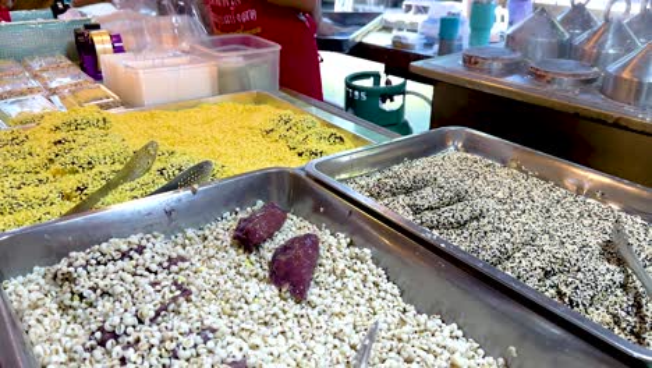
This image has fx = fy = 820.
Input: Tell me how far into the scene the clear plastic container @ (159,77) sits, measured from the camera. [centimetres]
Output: 169.4cm
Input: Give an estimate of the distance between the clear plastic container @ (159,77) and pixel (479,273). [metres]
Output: 0.865m
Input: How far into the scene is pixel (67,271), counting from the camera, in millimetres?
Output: 1155mm
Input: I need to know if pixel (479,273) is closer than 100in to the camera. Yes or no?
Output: yes
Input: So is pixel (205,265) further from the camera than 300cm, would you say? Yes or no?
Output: no
